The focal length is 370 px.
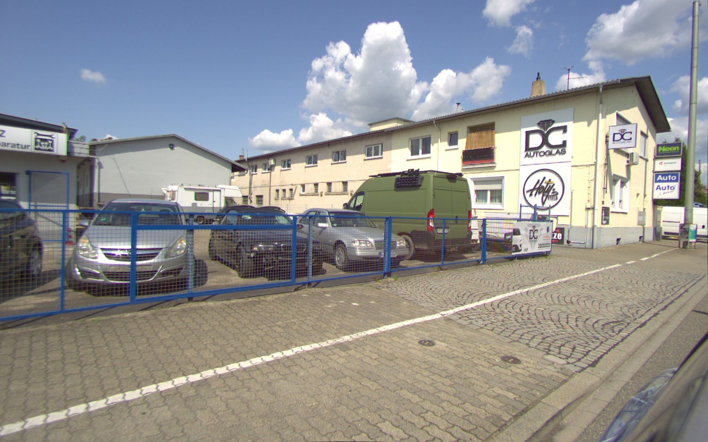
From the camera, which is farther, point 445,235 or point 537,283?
point 445,235

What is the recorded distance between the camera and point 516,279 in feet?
26.0

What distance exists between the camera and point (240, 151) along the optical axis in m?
57.1

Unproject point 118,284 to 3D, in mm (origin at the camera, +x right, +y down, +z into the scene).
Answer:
(-3311, 931, 5252)

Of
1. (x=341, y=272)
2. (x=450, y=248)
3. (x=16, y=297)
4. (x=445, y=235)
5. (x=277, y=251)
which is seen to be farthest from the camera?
(x=450, y=248)

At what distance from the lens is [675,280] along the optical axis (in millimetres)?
8787

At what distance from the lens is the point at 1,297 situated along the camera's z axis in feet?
17.2

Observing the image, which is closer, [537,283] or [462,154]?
[537,283]

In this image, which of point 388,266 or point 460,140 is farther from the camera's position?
point 460,140

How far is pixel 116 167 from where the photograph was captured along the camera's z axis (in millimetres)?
28941

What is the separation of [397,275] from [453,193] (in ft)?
12.8

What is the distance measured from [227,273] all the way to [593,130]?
17491 millimetres

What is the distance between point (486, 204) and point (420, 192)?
12.1m

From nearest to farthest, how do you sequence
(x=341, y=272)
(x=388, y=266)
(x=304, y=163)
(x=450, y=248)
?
(x=388, y=266) < (x=341, y=272) < (x=450, y=248) < (x=304, y=163)

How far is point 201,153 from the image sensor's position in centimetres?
3315

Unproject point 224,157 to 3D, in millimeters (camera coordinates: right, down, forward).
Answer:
(-11642, -5372, 34108)

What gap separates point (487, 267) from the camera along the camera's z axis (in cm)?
954

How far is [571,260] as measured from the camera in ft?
39.0

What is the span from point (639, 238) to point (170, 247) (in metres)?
24.7

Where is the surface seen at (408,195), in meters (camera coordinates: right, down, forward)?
(1.75, -0.60, 10.77)

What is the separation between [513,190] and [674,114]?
40.4 ft

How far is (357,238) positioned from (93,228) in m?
4.91

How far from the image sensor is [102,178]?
28381mm
